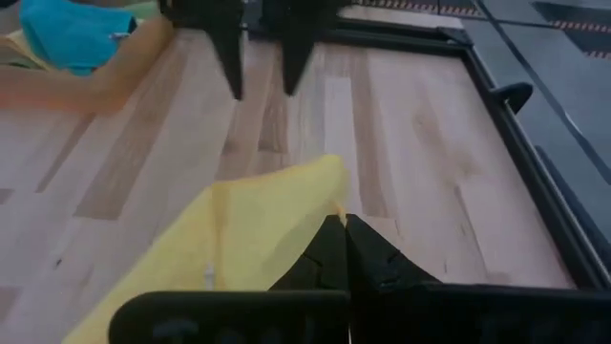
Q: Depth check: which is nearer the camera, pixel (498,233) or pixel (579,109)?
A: pixel (498,233)
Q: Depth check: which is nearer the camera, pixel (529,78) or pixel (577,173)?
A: pixel (577,173)
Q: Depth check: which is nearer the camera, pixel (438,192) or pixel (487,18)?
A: pixel (438,192)
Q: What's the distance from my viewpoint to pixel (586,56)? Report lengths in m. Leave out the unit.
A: 2.48
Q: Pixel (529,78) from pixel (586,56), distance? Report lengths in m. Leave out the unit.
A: 0.77
